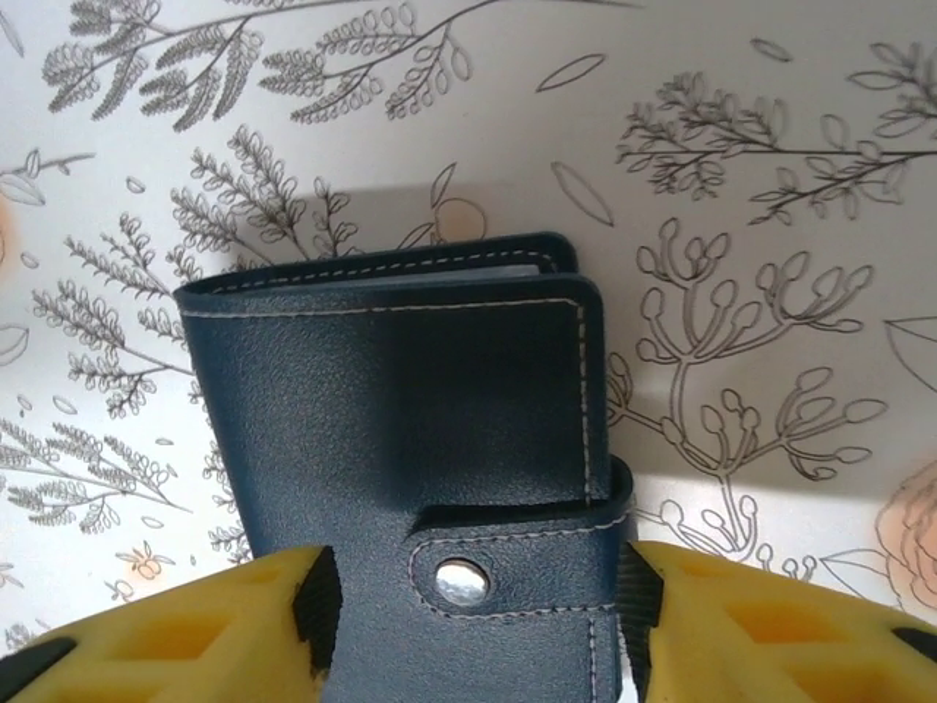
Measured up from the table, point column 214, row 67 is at 0 mm.
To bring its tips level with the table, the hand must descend 26 mm.
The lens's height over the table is 99 mm.
